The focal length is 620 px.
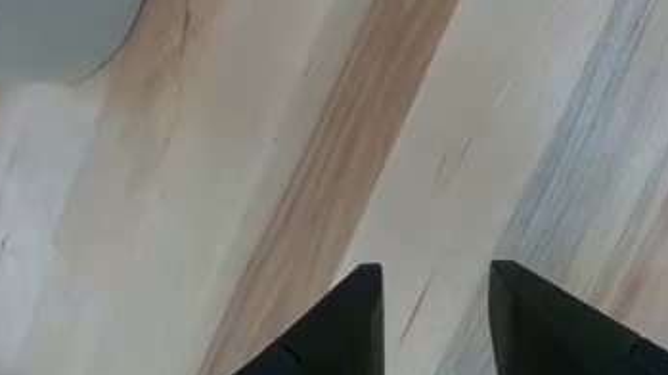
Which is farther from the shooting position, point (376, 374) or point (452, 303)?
point (452, 303)

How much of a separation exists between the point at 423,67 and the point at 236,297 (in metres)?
0.10

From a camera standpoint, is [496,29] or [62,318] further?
[62,318]

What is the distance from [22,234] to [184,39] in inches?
4.85

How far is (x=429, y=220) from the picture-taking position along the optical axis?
190 millimetres

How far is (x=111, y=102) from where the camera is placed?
0.26 m

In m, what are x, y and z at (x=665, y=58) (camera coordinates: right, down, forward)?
(0.088, -0.034, 0.158)

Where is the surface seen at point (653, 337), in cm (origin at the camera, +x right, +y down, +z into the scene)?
(8.4, 3.9, 15.7)

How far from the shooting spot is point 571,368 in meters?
0.07

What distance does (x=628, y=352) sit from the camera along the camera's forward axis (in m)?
0.07

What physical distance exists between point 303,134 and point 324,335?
14.4 cm

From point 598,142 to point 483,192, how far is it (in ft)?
0.12

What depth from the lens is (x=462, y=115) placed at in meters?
0.19

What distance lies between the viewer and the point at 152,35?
0.833 ft

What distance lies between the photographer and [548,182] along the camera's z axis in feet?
0.57

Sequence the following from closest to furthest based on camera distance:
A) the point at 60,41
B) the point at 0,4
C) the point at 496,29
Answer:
the point at 496,29
the point at 0,4
the point at 60,41

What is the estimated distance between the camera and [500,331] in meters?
0.10

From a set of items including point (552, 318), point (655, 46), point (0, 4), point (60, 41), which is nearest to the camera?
point (552, 318)

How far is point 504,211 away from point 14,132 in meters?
0.23

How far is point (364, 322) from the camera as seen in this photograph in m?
0.08

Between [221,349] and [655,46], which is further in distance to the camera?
[221,349]

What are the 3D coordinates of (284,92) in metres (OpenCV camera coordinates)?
(-0.017, -0.033, 0.220)

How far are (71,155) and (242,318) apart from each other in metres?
0.11
